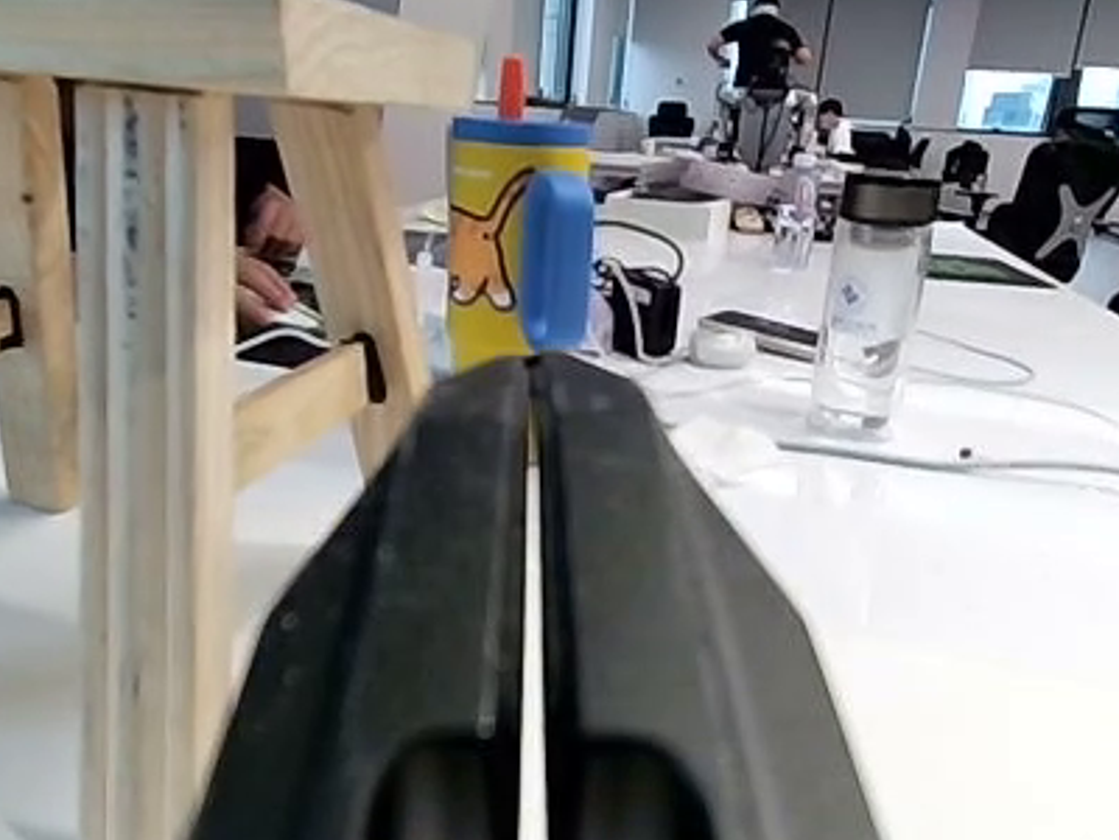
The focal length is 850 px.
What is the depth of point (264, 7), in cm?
18.6
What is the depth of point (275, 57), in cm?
18.8
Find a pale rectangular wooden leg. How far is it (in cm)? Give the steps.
Location: (155, 155)
Endpoints: (82, 500), (230, 498)
Size in the image = sqrt((230 - 82)**2 + (500 - 498)**2) = 148 px
Real size ~ 3.7 cm
Distance = focal length * real size / size in the image = 850 * 3.7 / 148 = 21.2 cm
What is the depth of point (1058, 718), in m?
0.320
